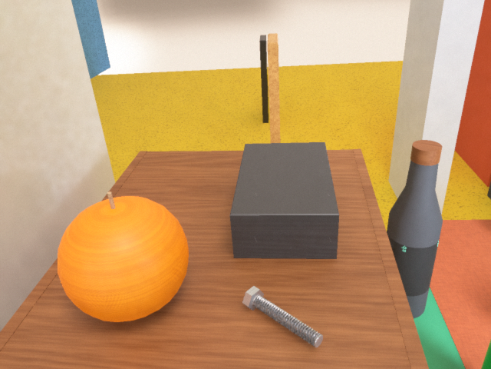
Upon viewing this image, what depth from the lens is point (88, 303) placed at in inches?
8.98

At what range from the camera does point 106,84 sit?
4487mm

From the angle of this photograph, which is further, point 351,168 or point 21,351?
point 351,168

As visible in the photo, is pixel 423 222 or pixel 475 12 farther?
pixel 475 12

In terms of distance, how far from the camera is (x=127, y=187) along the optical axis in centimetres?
41.3

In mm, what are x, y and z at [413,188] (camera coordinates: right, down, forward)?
(188, 5, 470)

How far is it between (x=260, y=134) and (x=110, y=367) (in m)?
2.852

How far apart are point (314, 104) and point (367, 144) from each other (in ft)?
2.872

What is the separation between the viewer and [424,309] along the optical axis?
54.9cm

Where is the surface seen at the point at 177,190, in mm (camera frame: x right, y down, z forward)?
(-65, 6, 402)

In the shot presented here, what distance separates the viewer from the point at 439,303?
0.560 meters

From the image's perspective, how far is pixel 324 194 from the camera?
303 millimetres

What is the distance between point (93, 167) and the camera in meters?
0.505

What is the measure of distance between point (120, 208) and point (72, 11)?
1.065ft

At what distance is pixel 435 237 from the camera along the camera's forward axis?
484 mm

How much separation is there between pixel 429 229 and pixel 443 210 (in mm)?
1759

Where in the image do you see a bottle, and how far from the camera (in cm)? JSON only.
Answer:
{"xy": [417, 224], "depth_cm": 47.4}

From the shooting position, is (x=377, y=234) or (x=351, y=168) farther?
(x=351, y=168)
